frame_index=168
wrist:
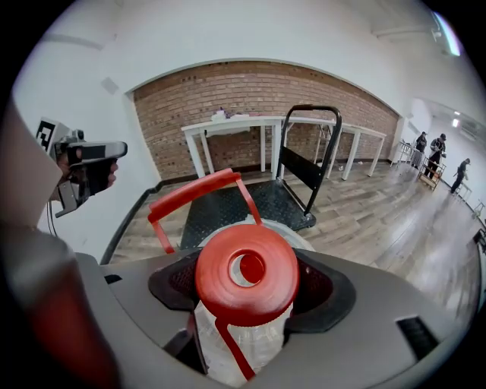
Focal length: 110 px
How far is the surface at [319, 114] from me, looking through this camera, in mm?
~1283 mm

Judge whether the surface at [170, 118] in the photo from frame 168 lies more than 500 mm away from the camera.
yep

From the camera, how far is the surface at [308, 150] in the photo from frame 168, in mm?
~1596 mm

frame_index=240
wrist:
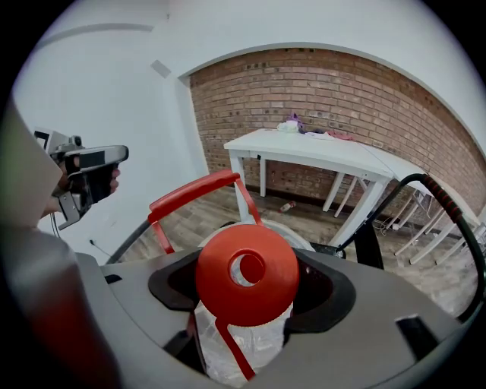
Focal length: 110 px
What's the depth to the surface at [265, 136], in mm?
~648 mm

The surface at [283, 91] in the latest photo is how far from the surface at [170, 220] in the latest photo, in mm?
~1643 mm

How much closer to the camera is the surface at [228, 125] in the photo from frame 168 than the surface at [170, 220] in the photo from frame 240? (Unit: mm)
338 mm

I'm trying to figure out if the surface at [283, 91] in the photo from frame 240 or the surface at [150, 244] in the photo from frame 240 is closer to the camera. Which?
the surface at [283, 91] in the photo from frame 240

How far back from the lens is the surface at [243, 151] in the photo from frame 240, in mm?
~544 mm

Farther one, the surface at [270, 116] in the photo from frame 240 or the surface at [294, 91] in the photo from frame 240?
the surface at [270, 116] in the photo from frame 240

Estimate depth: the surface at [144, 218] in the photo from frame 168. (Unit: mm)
~1016 mm

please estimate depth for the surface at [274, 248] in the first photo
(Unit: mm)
~68 mm

